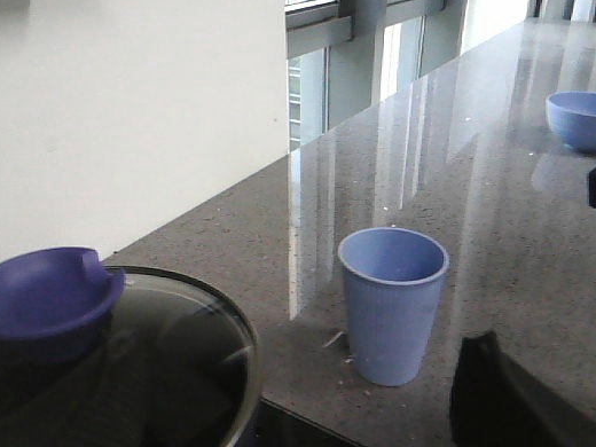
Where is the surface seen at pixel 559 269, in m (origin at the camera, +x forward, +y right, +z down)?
(0.616, 0.285, 0.050)

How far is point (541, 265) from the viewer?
0.62 meters

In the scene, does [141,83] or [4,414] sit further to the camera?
[141,83]

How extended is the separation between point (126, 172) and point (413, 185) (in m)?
0.40

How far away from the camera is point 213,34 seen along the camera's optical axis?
69.7 centimetres

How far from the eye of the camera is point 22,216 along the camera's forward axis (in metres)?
0.53

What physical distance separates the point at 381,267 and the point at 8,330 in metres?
0.32

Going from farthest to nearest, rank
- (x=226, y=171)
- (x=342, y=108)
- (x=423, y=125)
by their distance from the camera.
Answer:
(x=342, y=108) → (x=423, y=125) → (x=226, y=171)

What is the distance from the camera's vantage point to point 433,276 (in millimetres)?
404

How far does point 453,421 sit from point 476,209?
2.238 feet

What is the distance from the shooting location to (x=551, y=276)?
60.4 cm

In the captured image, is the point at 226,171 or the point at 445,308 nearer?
the point at 445,308

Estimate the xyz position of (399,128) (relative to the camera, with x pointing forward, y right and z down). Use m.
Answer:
(1.053, 0.190, -0.177)

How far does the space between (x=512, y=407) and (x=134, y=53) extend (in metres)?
0.59

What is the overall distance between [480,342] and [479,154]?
2.912ft

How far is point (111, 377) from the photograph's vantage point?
0.10 metres

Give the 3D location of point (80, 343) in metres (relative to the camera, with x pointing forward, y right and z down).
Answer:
(0.227, -0.086, 0.047)

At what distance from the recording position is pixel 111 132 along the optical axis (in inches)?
23.40

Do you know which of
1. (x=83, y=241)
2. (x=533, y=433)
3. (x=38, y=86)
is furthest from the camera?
(x=83, y=241)

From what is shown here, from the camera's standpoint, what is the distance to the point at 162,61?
63.2cm

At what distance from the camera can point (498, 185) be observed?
2.683 feet

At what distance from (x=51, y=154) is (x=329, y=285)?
0.30 metres
